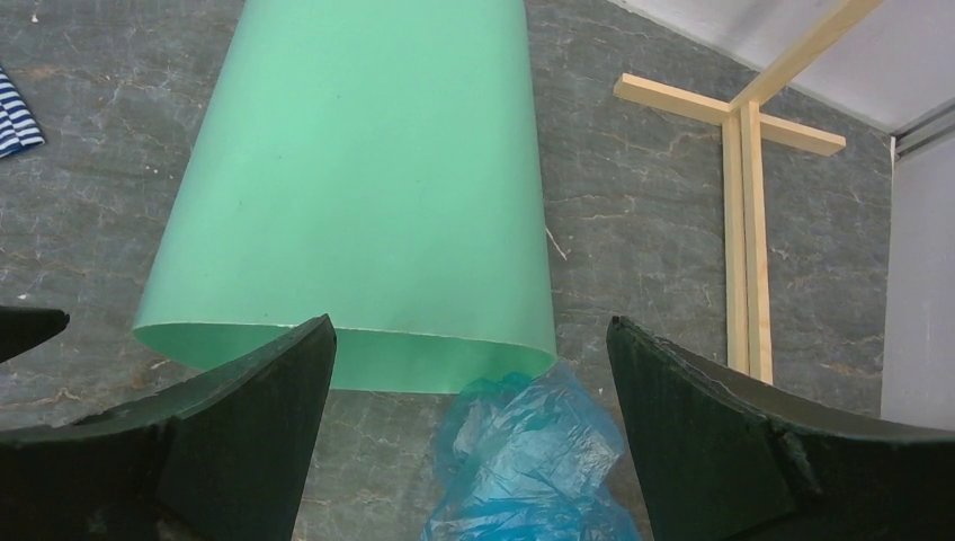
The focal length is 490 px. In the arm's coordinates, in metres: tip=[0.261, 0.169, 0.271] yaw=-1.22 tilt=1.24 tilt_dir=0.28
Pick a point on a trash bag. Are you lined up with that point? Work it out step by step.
Trash bag: at (528, 448)
Spot straight below the gripper: (415, 400)
Offset right in the picture ~ 0.059 m
Offset up in the picture ~ -0.036 m
Picture right, in the arm's axes = (cos(yaw), sin(yaw)) = (cos(-1.22), sin(-1.22)) = (0.344, -0.939)
Picture up, in the arm's axes = (-sin(yaw), cos(yaw)) = (0.939, 0.344)
Move = offset right * picture right + offset up * picture up = 0.059 * (0.344, -0.939) + (-0.036) * (0.939, 0.344) = (-0.014, -0.068) m
New position = tip + move = (0.261, 0.169) + (-0.014, -0.068) = (0.247, 0.101) m
Distance to move = sqrt((-0.014)**2 + (-0.068)**2) = 0.069 m
Lined up (within 0.02 m)? 0.069 >= 0.02, so no
